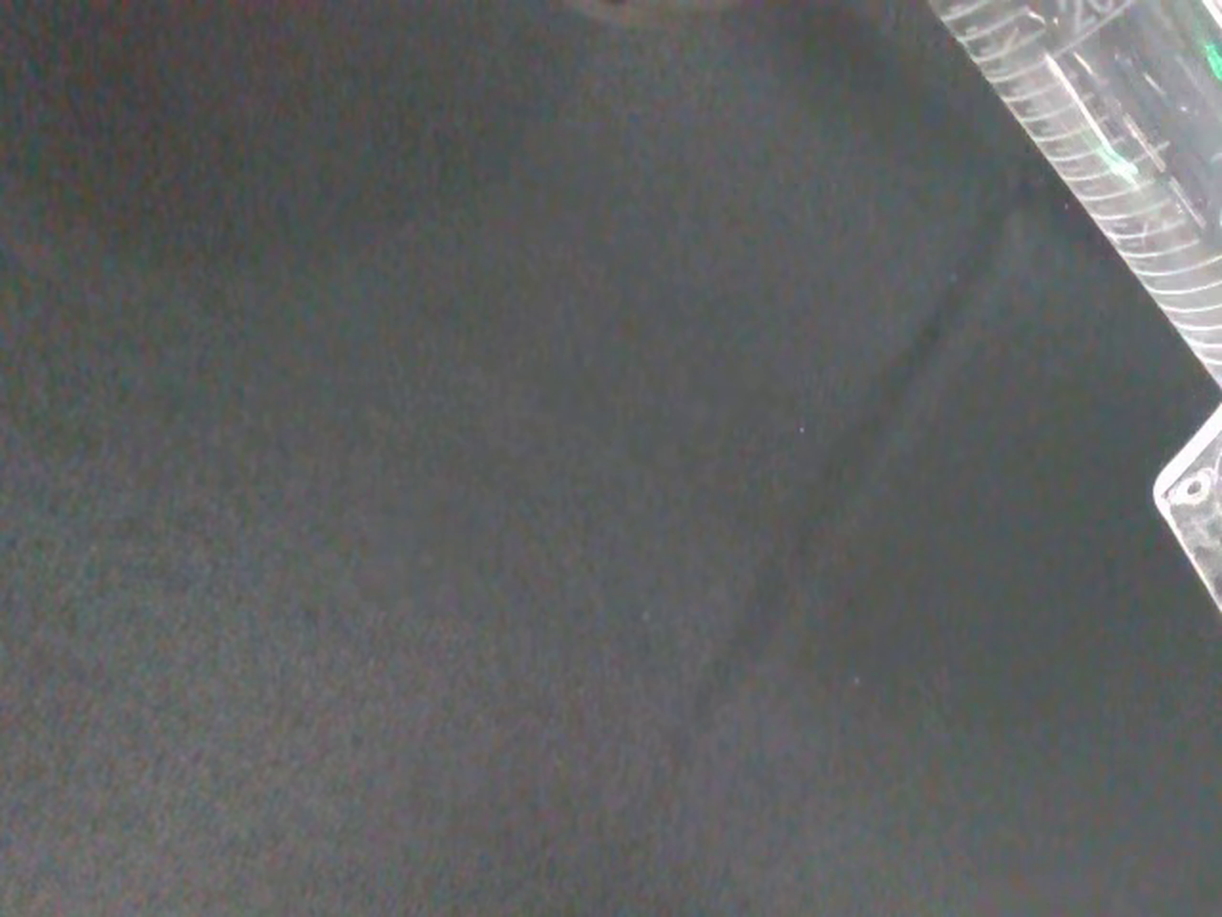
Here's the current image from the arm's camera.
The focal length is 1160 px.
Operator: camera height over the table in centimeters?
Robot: 26.5 cm
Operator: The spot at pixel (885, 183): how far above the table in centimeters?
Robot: 0.0 cm
